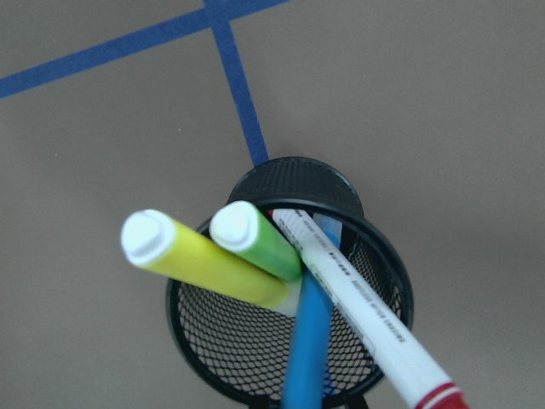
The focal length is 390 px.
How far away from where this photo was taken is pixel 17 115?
23.0cm

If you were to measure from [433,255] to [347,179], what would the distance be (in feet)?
0.228

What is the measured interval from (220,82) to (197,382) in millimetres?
202

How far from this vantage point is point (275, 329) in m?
0.198

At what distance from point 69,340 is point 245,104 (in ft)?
0.673

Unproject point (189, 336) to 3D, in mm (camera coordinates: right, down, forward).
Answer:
(-33, 53, 157)

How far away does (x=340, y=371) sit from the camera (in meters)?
0.167

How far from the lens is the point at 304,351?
0.144 m

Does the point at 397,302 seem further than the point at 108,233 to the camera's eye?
No

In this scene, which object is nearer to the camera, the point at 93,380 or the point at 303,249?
the point at 303,249

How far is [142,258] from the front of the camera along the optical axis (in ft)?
0.337

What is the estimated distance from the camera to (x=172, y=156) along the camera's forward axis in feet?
0.752

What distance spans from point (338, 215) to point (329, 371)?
0.075m

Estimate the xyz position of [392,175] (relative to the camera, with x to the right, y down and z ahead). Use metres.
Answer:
(0.067, -0.015, 0.221)

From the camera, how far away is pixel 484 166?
0.215 meters

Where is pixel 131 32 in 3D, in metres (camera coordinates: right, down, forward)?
(-0.076, -0.092, 0.211)

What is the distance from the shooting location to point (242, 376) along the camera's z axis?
6.62 inches

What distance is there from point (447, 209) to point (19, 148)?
25.5 cm

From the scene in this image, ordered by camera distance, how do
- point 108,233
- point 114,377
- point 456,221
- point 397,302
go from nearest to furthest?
point 397,302
point 456,221
point 108,233
point 114,377

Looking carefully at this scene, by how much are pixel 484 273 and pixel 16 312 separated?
308 mm

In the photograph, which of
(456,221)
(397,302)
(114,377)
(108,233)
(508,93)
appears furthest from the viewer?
(114,377)

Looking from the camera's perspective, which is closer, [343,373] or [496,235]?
[343,373]

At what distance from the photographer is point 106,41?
0.701 feet
